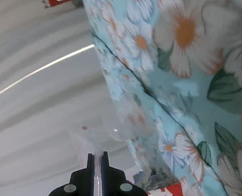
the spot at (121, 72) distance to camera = 25.4 centimetres
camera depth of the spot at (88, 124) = 131.3 centimetres
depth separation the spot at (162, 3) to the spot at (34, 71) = 85.0 centimetres
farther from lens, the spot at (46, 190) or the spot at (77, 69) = The spot at (46, 190)
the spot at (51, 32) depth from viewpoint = 89.0 centimetres
